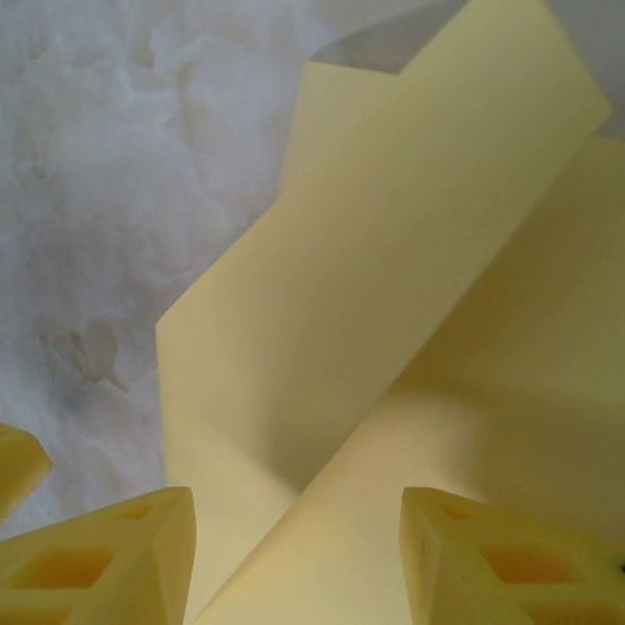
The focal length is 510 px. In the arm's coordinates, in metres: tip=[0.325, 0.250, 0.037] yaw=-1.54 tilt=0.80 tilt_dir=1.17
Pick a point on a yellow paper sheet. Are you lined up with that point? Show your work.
Yellow paper sheet: at (505, 110)
Spot straight below the gripper: (382, 464)
Offset right in the picture ≈ 0.026 m
Offset up in the picture ≈ 0.069 m
Picture right, in the arm's axes = (cos(yaw), sin(yaw)) = (cos(-1.54), sin(-1.54)) = (0.031, -1.000)
Picture up, in the arm's axes = (-sin(yaw), cos(yaw)) = (1.000, 0.031)
Move = offset right × picture right + offset up × picture up = 0.026 × (0.031, -1.000) + 0.069 × (1.000, 0.031) = (0.070, -0.024) m
Target = tip + move = (0.325, 0.250) + (0.070, -0.024) = (0.395, 0.226) m
Distance to move = √(0.070² + (-0.024)²) = 0.074 m
Lined up (within 0.02 m)? 0.074 ≥ 0.02, so no
